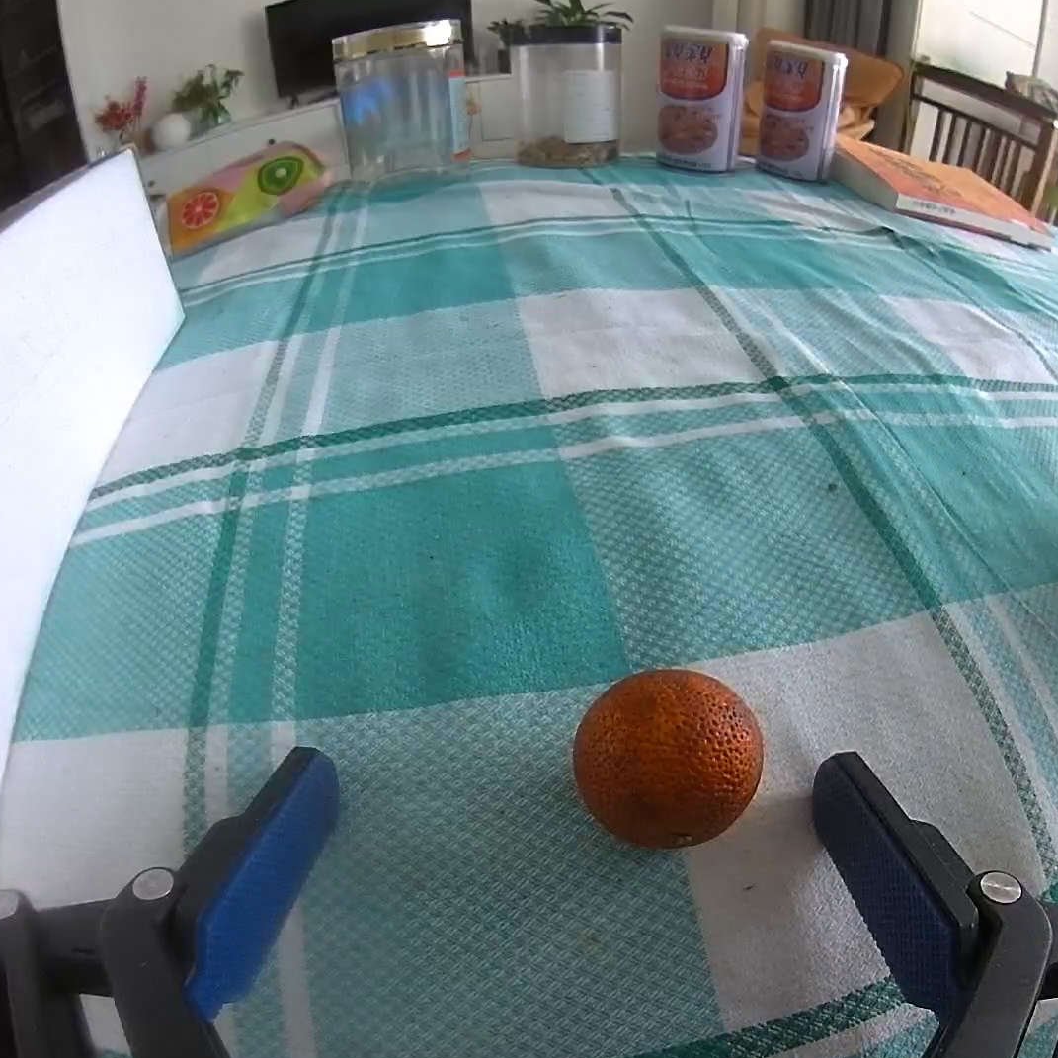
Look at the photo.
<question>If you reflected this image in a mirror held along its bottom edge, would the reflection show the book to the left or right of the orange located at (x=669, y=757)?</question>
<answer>Right.</answer>
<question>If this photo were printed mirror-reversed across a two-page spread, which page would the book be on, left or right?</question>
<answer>Left.</answer>
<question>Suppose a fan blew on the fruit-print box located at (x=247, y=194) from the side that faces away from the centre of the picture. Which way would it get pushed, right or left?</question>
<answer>Right.</answer>
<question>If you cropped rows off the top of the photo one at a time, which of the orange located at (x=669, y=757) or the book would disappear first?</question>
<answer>The book.</answer>
